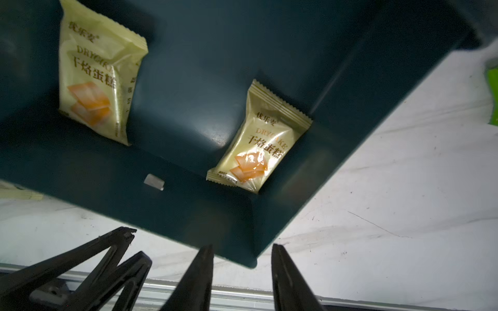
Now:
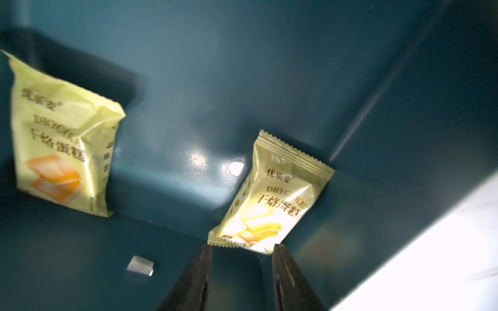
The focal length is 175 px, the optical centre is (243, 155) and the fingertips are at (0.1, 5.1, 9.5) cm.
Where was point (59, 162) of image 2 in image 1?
[94, 89]
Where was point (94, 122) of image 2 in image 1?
[123, 55]
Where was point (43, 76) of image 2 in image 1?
[85, 12]
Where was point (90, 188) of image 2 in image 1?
[116, 114]
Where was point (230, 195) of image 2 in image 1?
[227, 139]
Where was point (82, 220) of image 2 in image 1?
[107, 146]
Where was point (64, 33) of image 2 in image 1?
out of view
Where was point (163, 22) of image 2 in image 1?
out of view
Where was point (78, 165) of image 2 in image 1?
[109, 92]
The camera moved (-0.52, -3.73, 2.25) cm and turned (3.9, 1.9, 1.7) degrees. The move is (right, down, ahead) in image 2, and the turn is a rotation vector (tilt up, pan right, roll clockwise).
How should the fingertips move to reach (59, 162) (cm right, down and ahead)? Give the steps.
Match in image 1: (94, 89)
Lens distortion: small, but non-square pixels can throw off triangulation
Estimated depth ~ 9.6 cm
Right of the camera = (x - centre x) * depth / focal length = (59 - 243) * 9.6 / 175 = -10.1 cm
Down from the camera = (y - centre y) * depth / focal length = (162 - 155) * 9.6 / 175 = 0.4 cm
Offset = (right, down, depth) - fingertips = (-10.1, 0.4, 9.6) - (0.1, 5.1, 9.5) = (-10.2, -4.7, 0.1) cm
Between the fingers? no
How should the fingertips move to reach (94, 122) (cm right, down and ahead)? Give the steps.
Match in image 1: (123, 55)
Lens distortion: small, but non-square pixels can throw off triangulation
Estimated depth ~ 8.8 cm
Right of the camera ~ -7.5 cm
Down from the camera ~ -1.5 cm
Offset = (right, down, depth) - fingertips = (-7.5, -1.5, 8.8) - (0.1, 5.1, 9.5) = (-7.6, -6.6, -0.7) cm
Between the fingers? no
